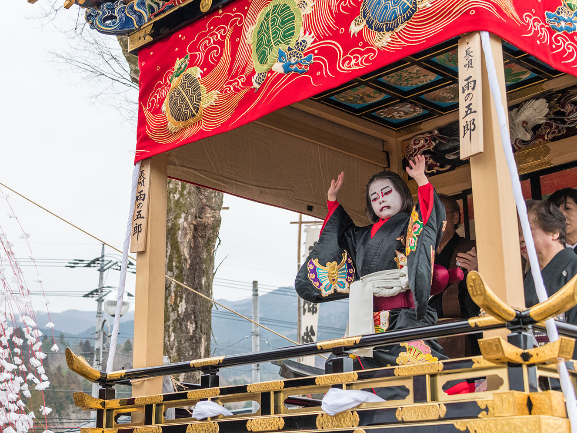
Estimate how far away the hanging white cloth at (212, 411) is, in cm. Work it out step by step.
Edges: (192, 416), (230, 410)
True size ~ 18.8 cm
Apparent size = sqrt((230 - 192)**2 + (416 - 410)**2) = 38 px
Focal length ~ 700 px
Depth = focal length * true size / apparent size = 700 * 18.8 / 38 = 346.3 cm
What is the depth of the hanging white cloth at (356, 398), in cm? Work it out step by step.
Edges: (322, 410), (377, 395)
True size ~ 23.0 cm
Apparent size = sqrt((377 - 322)**2 + (410 - 395)**2) = 57 px
Depth = focal length * true size / apparent size = 700 * 23.0 / 57 = 282.5 cm
